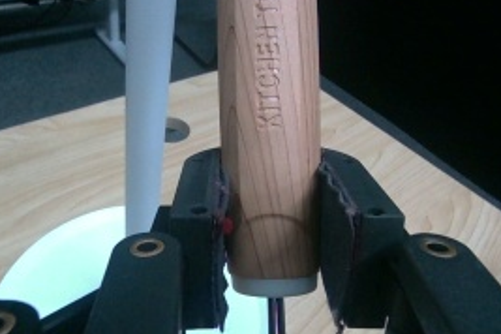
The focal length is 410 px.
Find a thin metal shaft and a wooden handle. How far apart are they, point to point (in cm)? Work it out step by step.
Thin metal shaft: pixel (278, 318), depth ~ 9.6 cm
Wooden handle: pixel (267, 40), depth ~ 9.4 cm
Gap in the image plane ~ 6.5 cm
Depth gap = 9.6 - 9.4 = 0.2 cm
Total distance = sqrt(gap in the image plane**2 + depth gap**2) = sqrt(6.5**2 + 0.2**2) = 6.5 cm
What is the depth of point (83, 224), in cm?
35.1
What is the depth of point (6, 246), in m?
0.335
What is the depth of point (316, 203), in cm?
9.7
